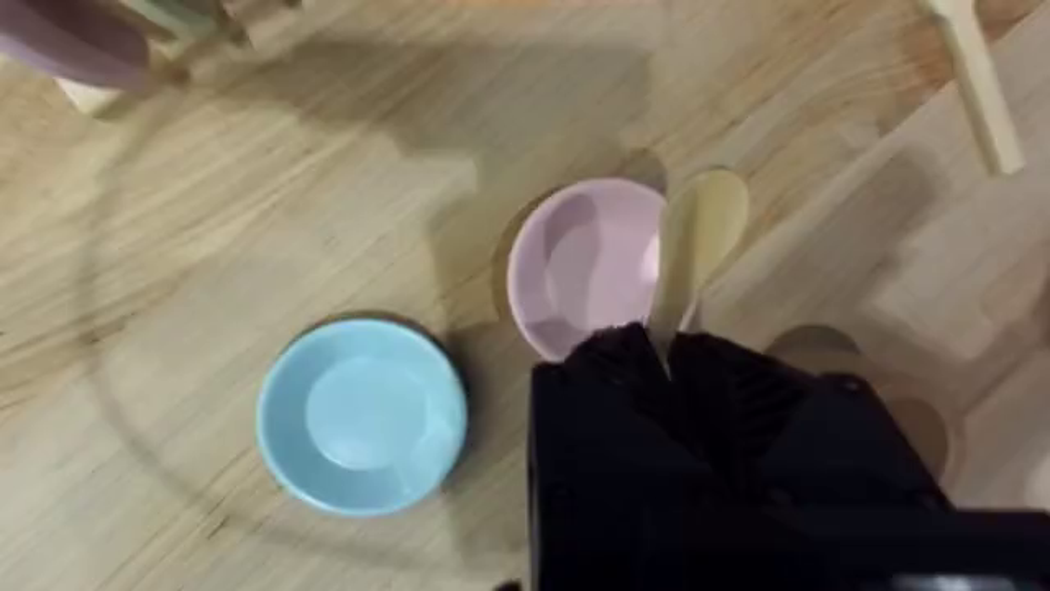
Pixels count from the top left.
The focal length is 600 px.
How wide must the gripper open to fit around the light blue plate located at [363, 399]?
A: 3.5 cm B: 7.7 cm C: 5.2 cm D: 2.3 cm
B: 7.7 cm
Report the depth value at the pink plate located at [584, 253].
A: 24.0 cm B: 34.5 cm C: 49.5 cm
A: 24.0 cm
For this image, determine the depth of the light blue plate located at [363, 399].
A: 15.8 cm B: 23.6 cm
B: 23.6 cm
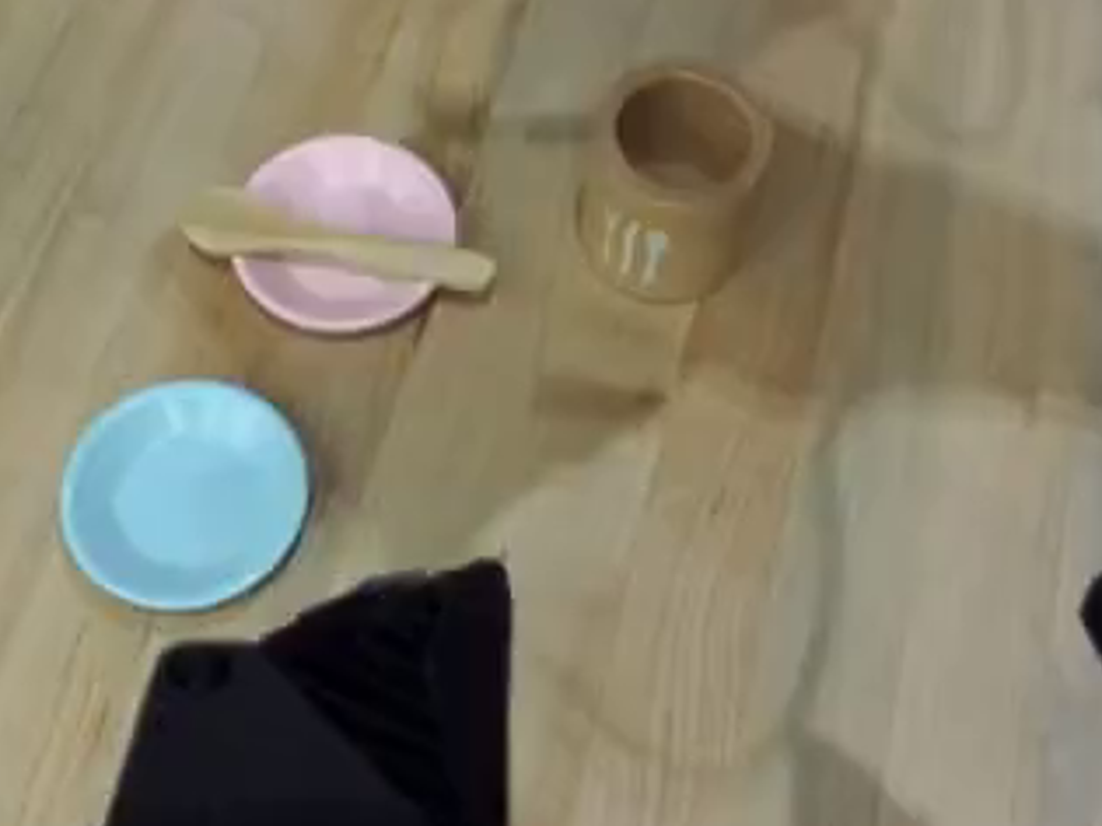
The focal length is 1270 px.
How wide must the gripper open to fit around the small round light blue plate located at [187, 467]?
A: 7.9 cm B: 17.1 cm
A: 7.9 cm
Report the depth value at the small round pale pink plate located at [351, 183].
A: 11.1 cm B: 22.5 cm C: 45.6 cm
C: 45.6 cm
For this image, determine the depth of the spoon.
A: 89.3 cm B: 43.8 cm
B: 43.8 cm
